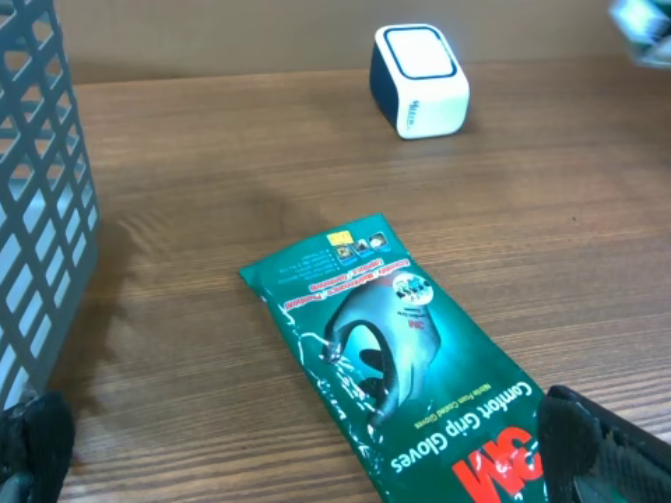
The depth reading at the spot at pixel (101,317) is 0.329 meters.
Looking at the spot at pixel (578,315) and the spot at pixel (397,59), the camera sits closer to the spot at pixel (578,315).
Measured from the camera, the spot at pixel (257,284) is 0.344 meters away.
